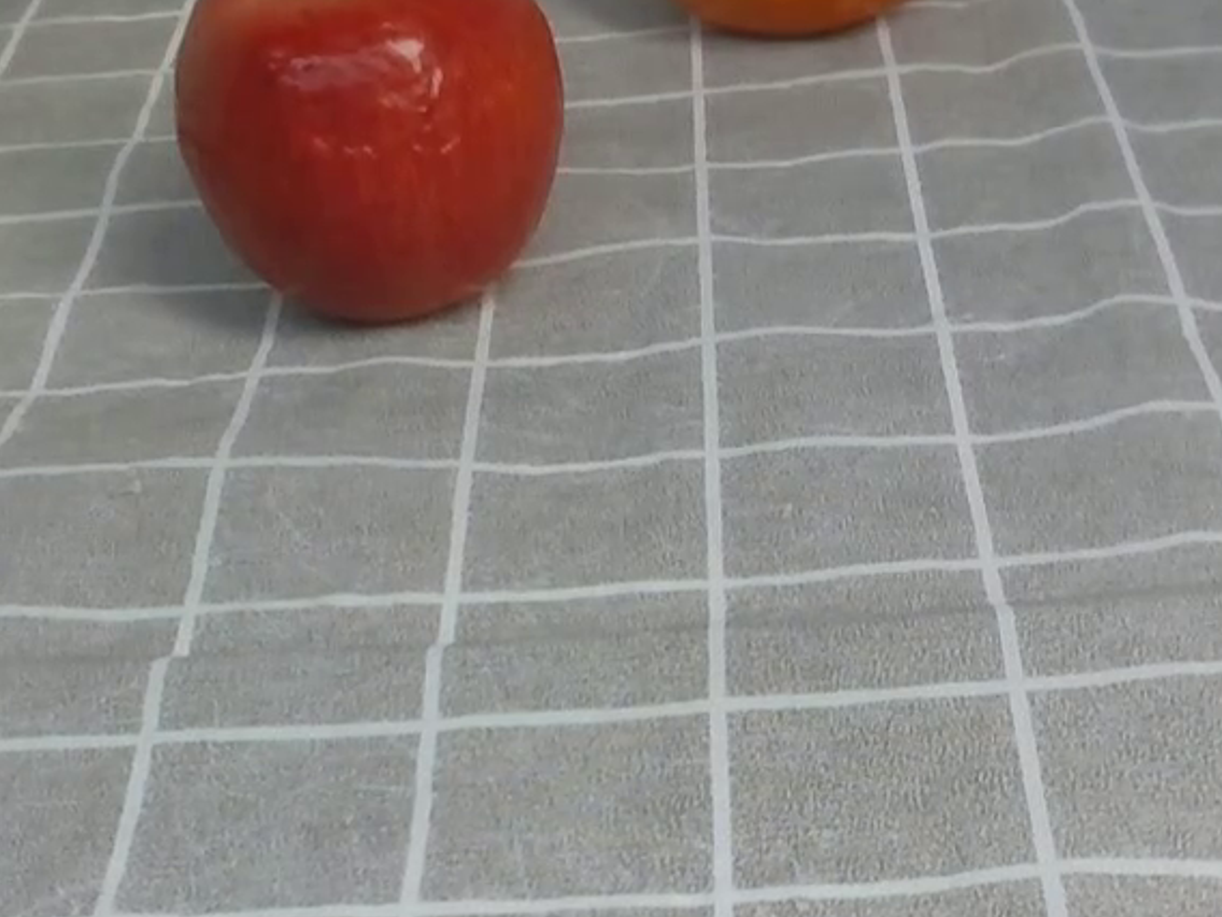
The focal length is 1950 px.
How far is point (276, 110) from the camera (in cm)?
38.0
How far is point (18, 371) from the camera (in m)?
0.429
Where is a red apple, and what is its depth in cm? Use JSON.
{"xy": [371, 100], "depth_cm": 37.8}
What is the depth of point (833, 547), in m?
0.356
